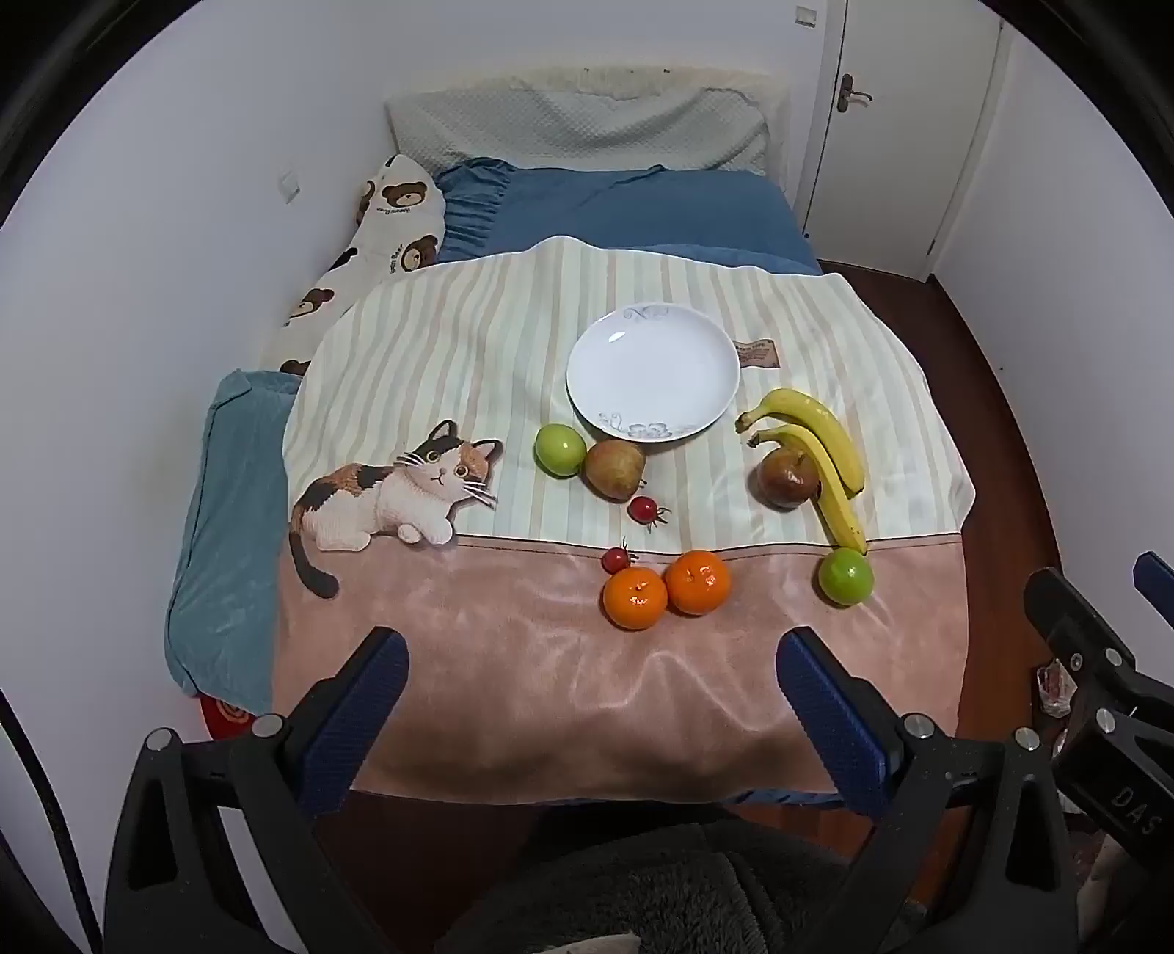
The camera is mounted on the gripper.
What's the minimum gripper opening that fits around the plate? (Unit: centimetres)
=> 19.3 centimetres
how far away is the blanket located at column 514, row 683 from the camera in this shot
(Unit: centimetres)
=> 36.6 centimetres
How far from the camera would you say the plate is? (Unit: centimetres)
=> 49.9 centimetres
